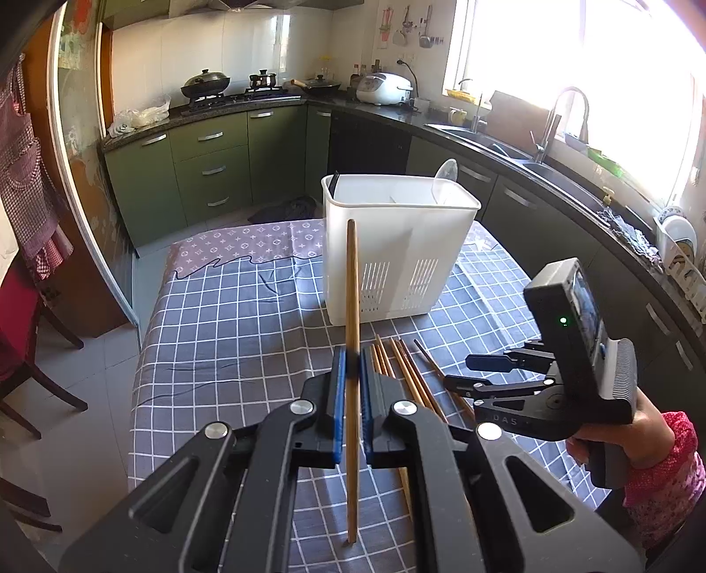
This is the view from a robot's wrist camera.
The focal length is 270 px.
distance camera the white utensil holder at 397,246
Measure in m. The depth is 0.238 metres.
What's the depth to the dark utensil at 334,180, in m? Somewhere near 0.228 metres.
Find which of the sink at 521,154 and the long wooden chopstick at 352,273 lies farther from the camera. Looks like the sink.
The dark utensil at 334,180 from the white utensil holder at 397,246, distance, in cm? ~8.2 centimetres
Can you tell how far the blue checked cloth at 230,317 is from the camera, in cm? It's about 30.6 centimetres away.
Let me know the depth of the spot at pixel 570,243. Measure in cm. It's 60.0 centimetres away.
